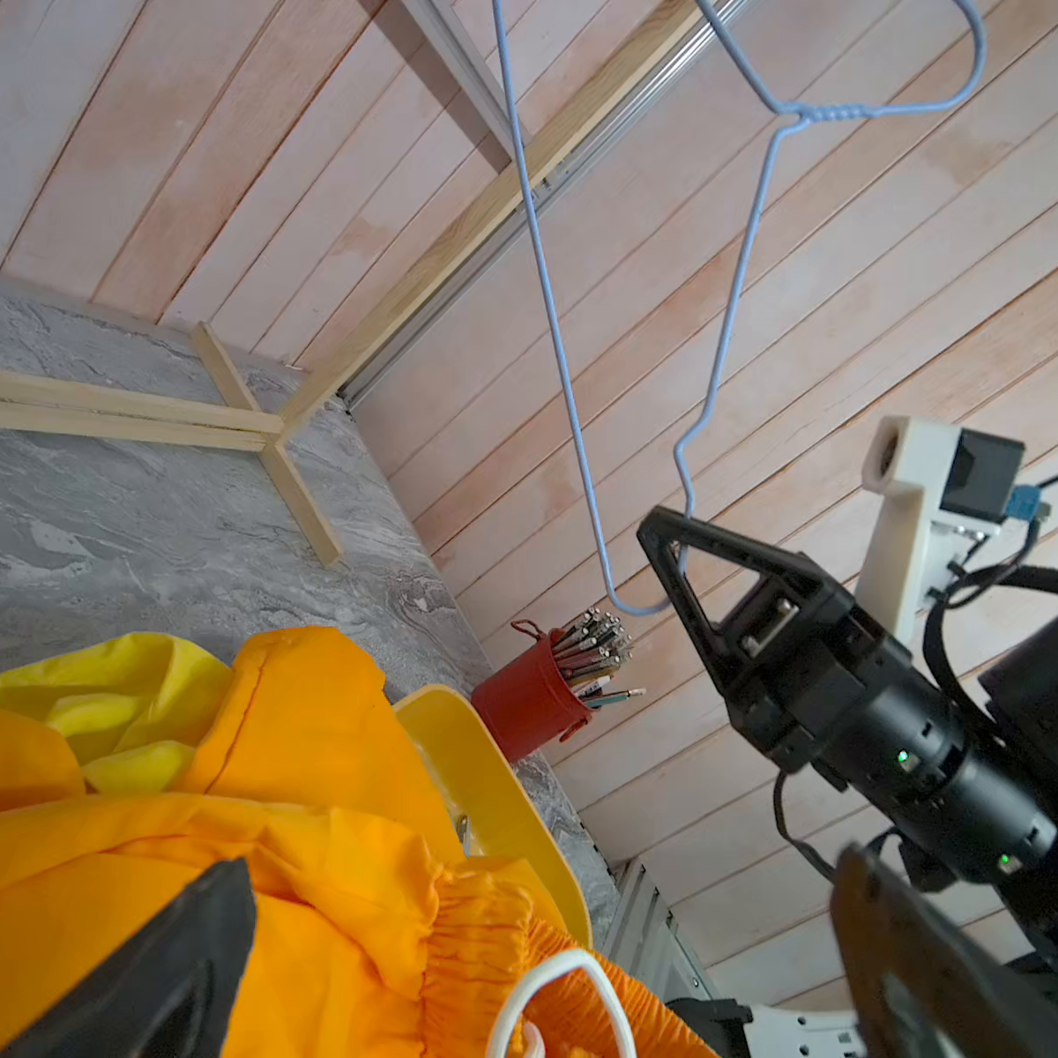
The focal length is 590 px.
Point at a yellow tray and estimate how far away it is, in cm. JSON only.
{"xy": [463, 758], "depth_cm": 52.9}
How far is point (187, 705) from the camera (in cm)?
25.3
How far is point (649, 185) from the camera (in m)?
0.728
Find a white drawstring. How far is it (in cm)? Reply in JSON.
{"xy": [575, 960], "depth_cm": 19.7}
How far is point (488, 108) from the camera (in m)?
0.589
